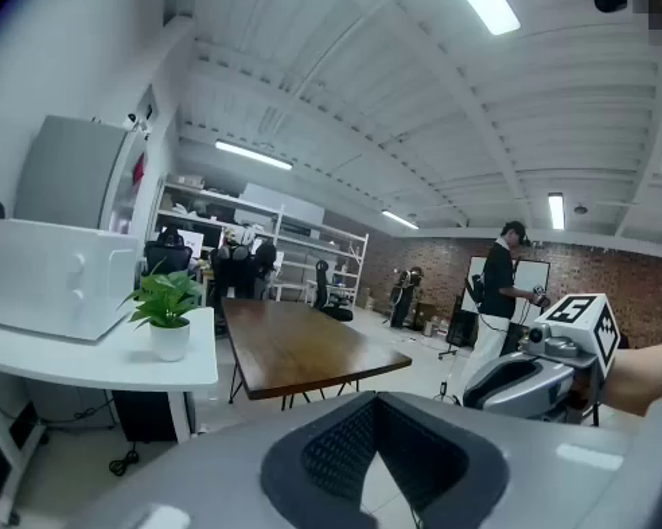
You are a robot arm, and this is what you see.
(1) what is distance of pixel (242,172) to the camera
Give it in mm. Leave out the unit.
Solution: 3814
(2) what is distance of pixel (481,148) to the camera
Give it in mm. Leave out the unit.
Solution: 2012
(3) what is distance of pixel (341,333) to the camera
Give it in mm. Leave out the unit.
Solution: 964
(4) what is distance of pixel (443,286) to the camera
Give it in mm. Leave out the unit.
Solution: 4309
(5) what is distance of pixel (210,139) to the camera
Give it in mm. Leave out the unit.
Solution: 3186
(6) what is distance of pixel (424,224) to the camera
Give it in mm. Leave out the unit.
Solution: 5012
